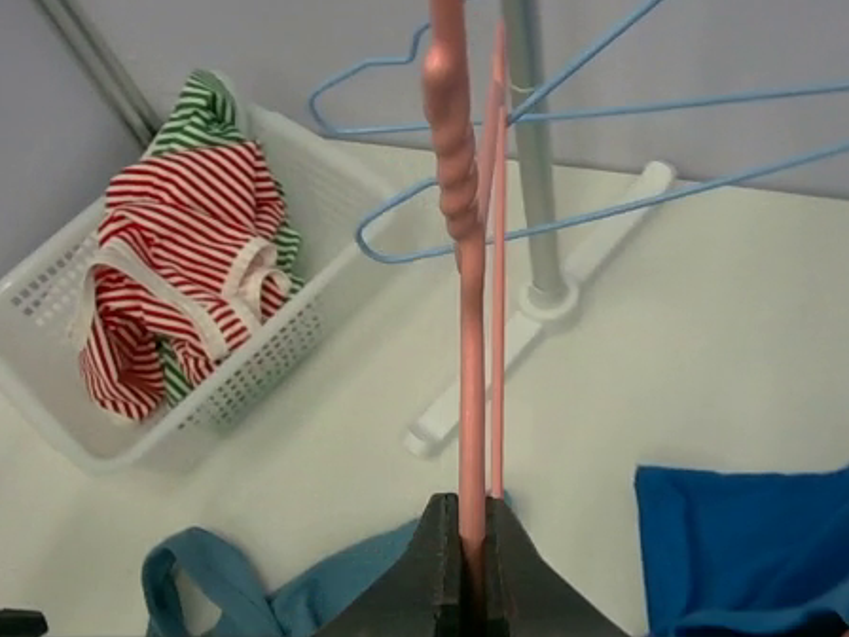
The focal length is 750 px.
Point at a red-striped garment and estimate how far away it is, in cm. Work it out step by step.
Pixel: (184, 272)
Endpoints: (171, 154), (190, 379)
Size in pixels = √((190 − 171)² + (379 − 154)²) = 226 px
True size ≈ 19.9 cm
Distance from the camera = focal length × true size ÷ size in pixels = 750 × 19.9 ÷ 226 = 66.0 cm
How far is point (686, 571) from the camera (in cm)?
54.2
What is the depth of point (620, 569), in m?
0.566
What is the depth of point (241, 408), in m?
0.663
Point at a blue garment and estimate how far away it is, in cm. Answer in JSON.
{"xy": [732, 552], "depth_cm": 55.2}
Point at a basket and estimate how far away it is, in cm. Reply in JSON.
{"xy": [16, 325], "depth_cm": 68.4}
